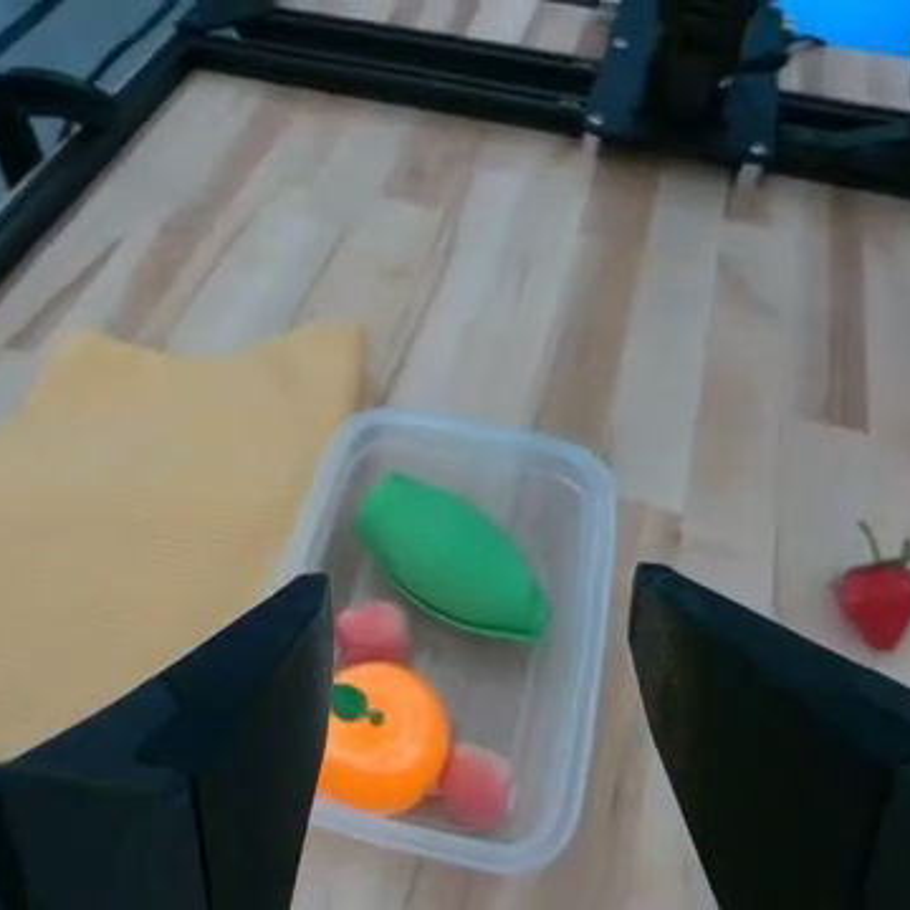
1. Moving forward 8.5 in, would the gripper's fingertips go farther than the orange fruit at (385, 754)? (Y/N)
Y.
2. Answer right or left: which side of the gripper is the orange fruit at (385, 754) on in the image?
Left.
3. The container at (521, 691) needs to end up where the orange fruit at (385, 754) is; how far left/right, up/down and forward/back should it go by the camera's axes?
Left by 2.2 in; down by 0.2 in; back by 2.4 in.
